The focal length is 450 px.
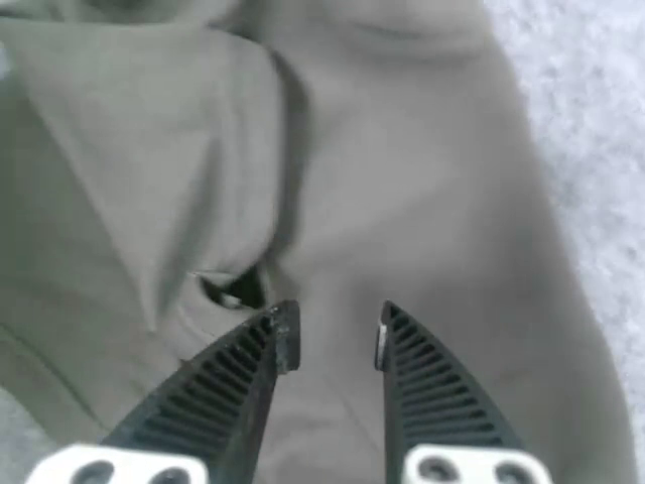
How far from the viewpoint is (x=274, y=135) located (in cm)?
14.8

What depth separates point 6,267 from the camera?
0.526 feet

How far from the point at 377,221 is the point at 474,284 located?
43mm

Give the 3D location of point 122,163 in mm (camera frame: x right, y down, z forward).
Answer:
(-68, -25, 147)

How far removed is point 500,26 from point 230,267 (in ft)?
0.406

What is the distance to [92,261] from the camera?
0.534 ft

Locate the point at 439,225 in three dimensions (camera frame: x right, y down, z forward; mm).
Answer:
(40, -6, 168)

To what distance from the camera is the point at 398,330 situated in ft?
0.395

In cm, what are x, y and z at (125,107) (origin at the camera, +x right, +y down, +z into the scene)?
(-6.5, -4.2, 14.3)

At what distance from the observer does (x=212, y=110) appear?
14.4cm

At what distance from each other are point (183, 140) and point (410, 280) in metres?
0.091

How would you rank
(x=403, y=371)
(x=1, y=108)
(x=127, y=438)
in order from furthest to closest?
(x=1, y=108) → (x=403, y=371) → (x=127, y=438)

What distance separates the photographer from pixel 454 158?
0.165m

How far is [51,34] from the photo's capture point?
0.456ft

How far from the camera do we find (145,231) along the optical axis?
0.150m

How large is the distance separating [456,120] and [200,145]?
8.9cm

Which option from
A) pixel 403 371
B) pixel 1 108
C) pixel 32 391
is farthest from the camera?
pixel 32 391

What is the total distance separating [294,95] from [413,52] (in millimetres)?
44

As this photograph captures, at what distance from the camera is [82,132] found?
0.144m

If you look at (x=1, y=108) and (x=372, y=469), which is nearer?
(x=1, y=108)

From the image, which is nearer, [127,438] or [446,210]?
[127,438]

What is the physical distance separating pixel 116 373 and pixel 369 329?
0.320 ft

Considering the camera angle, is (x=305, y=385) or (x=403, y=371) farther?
(x=305, y=385)
